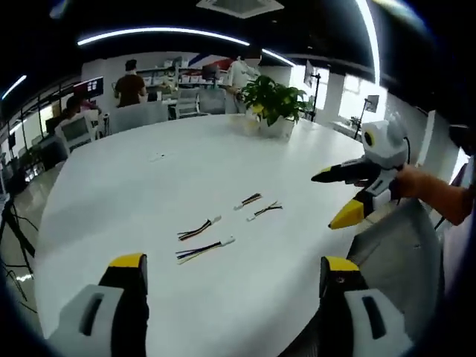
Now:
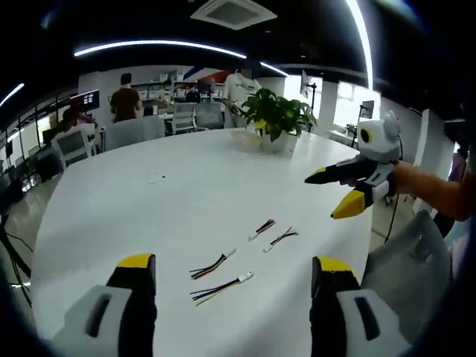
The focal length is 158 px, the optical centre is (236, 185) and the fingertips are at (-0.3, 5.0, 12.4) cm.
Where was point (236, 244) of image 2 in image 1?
[221, 212]
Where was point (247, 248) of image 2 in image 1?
[231, 216]
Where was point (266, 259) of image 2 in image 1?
[249, 227]
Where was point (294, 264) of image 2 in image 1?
[276, 234]
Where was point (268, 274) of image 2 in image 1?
[249, 240]
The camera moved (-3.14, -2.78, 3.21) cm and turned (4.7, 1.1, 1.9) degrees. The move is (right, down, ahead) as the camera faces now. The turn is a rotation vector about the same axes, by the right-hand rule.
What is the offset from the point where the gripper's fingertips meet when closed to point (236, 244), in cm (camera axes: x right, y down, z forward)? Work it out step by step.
Match in image 1: (221, 212)
Lens distortion: too large to triangulate
Depth by eye ≈ 27.9 cm
Right of the camera ≈ 0.0 cm
Down from the camera ≈ 11.0 cm
From the fingertips = (right, down, depth) - fingertips = (0.0, 11.0, 27.9) - (-0.3, 5.0, 12.4) = (0.3, 6.0, 15.5) cm
Would closing now pinch that exact spot? no
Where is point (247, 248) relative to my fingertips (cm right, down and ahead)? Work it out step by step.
Match in image 1: (231, 216)
Lens distortion: too large to triangulate
Depth by eye ≈ 27.4 cm
Right of the camera ≈ 2.1 cm
Down from the camera ≈ 11.5 cm
From the fingertips = (right, down, depth) - fingertips = (2.1, 11.5, 27.4) - (-0.3, 5.0, 12.4) = (2.4, 6.5, 15.0) cm
Would closing now pinch that exact spot? no
